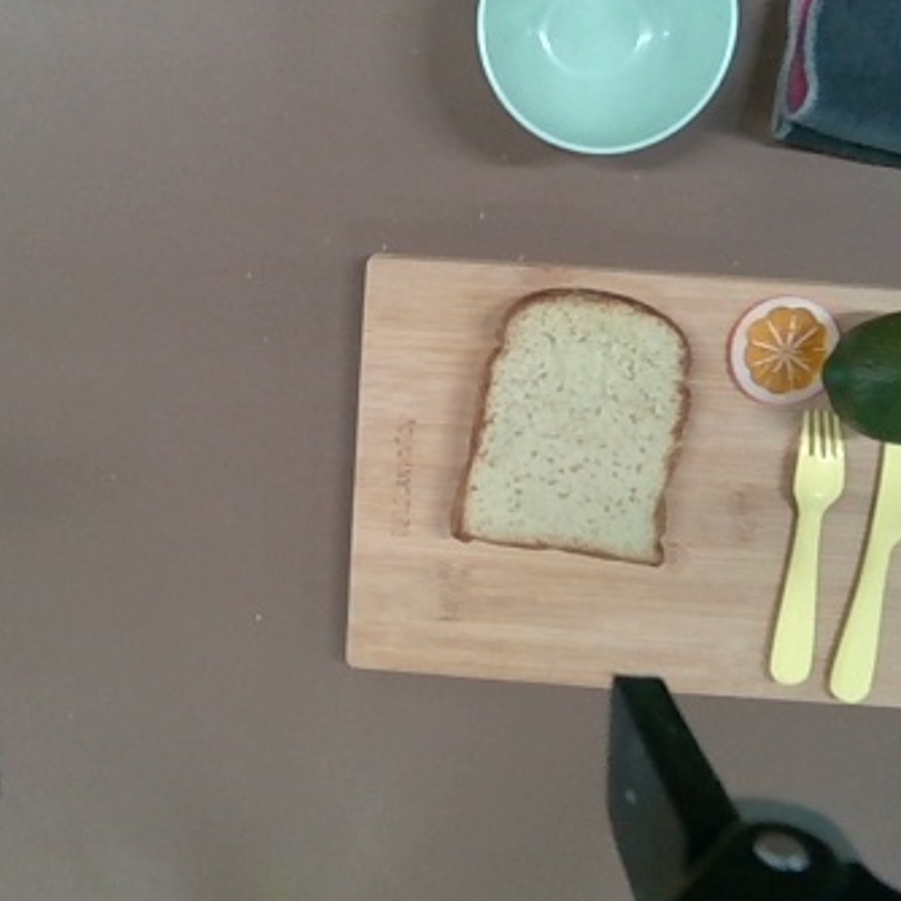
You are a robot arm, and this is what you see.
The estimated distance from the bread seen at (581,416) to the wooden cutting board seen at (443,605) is 13.5 cm.
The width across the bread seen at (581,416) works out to 11.0 cm.
